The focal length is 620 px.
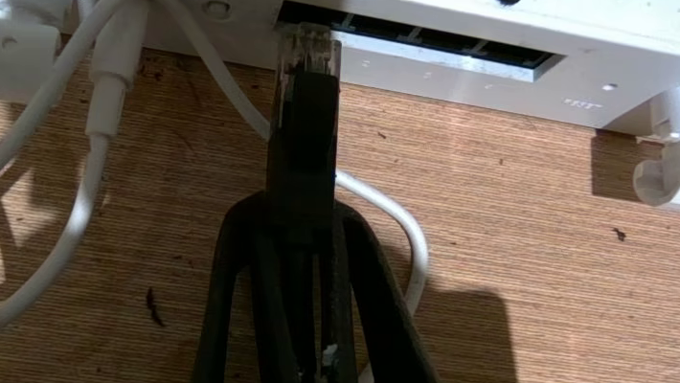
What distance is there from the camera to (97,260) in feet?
0.39

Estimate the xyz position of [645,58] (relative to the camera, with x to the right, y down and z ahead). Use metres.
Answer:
(0.057, -0.025, 0.130)

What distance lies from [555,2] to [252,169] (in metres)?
0.07

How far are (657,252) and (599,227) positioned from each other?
0.01m

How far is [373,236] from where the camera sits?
0.354ft

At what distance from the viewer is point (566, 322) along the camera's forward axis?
0.479 ft

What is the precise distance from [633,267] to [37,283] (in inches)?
5.18

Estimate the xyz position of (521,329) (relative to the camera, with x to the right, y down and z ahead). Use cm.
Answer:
(3.9, 3.1, 14.2)

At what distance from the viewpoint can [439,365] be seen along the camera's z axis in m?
0.13

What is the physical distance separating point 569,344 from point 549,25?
6.9 cm

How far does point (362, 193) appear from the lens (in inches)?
5.41

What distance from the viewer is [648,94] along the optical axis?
0.473ft

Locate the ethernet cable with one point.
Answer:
[303,121]

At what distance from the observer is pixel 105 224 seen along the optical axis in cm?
12.3

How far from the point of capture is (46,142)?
4.91 inches

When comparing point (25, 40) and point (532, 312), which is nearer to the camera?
point (25, 40)

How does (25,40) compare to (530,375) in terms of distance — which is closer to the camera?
(25,40)

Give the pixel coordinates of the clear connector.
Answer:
(309,53)
